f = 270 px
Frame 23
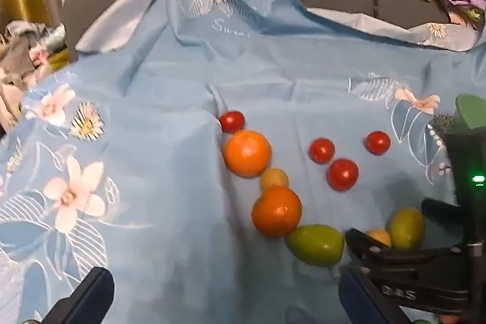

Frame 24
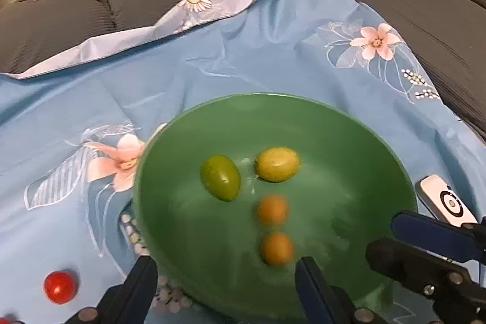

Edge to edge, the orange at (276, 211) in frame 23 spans 0.041m.
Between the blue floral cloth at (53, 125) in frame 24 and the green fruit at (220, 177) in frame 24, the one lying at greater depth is the blue floral cloth.
